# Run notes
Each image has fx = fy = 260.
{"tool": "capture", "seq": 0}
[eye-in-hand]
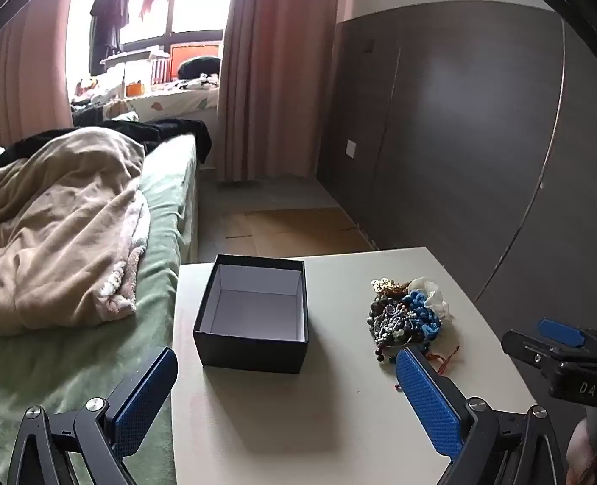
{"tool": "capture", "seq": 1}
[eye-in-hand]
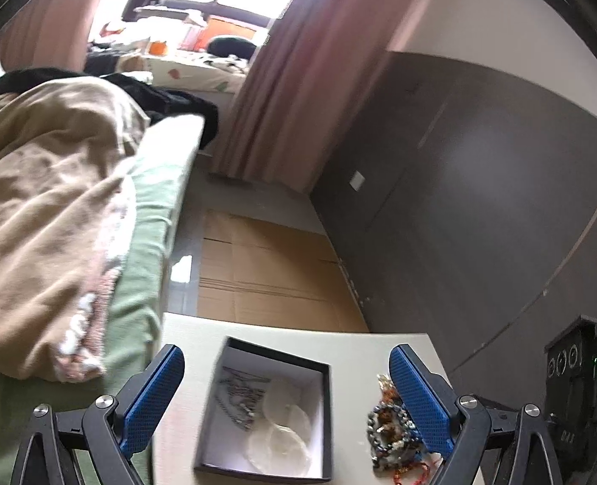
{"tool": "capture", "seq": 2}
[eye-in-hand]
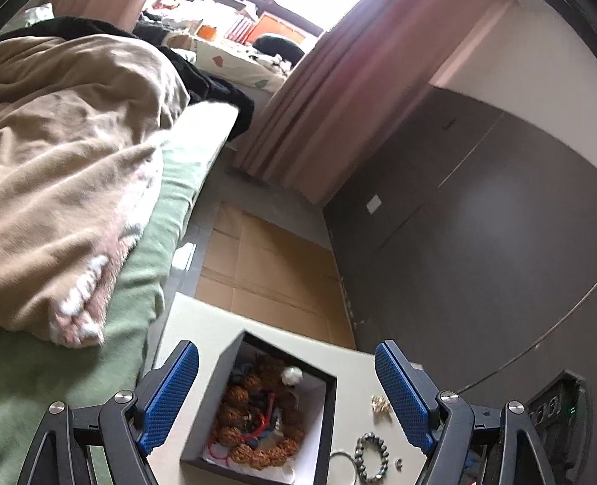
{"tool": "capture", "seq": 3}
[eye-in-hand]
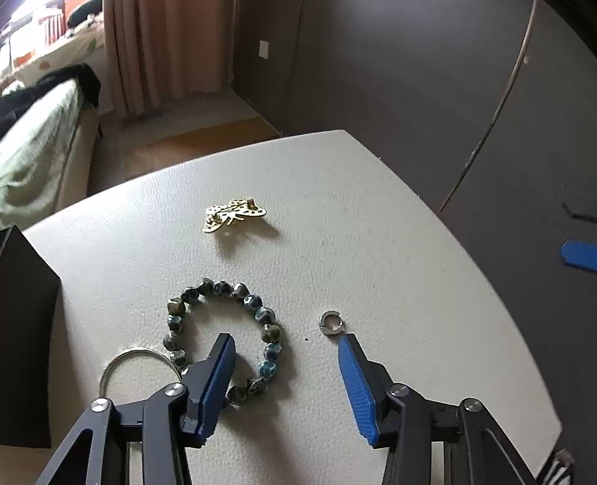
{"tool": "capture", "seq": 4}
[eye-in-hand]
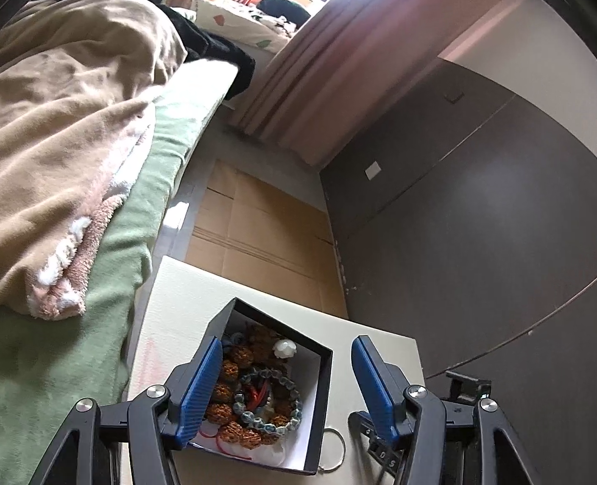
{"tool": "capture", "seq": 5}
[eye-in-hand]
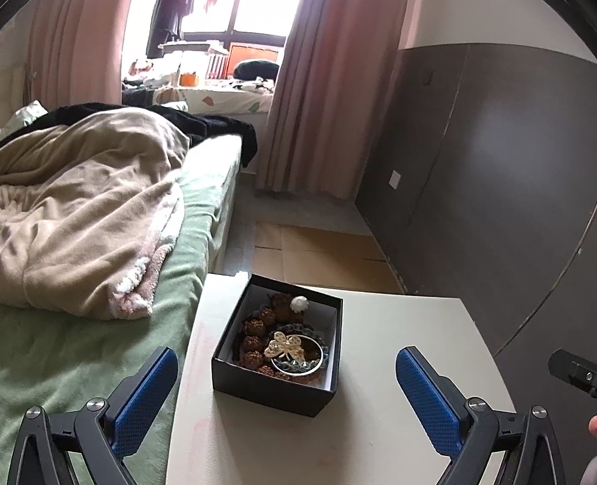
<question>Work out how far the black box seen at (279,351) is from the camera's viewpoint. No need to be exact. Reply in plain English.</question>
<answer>Maybe 0.2 meters.</answer>
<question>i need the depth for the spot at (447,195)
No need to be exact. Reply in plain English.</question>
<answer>Somewhere near 0.9 meters.</answer>
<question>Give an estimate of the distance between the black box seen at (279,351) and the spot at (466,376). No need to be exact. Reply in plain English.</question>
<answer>Around 0.3 meters, point to point.</answer>
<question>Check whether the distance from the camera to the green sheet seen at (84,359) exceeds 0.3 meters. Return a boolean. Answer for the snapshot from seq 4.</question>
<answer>False</answer>
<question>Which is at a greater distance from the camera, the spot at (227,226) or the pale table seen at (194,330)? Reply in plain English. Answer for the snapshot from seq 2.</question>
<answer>The spot at (227,226) is further away.</answer>
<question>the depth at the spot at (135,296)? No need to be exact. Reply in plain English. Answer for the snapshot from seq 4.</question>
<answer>Maybe 0.2 meters.</answer>
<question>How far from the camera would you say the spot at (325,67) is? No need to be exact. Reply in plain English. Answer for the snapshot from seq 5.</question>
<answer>Somewhere near 1.3 meters.</answer>
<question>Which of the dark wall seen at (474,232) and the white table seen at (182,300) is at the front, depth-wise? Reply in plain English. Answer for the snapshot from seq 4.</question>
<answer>Should be the white table.</answer>
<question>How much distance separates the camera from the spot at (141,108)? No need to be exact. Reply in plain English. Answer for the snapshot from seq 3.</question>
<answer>1.1 meters from the camera.</answer>
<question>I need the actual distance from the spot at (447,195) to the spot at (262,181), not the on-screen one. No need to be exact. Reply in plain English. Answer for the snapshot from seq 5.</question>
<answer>Looks like 1.1 meters.</answer>
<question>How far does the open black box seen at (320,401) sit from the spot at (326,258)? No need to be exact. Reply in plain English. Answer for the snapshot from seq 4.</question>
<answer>Best guess: 1.1 meters.</answer>
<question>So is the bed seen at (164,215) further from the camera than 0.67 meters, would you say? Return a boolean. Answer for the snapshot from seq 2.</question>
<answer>False</answer>
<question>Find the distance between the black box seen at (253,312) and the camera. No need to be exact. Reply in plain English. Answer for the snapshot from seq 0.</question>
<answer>It's about 0.3 meters away.</answer>
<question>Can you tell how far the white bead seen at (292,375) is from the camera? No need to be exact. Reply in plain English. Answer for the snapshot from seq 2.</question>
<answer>I'd estimate 0.2 meters.</answer>
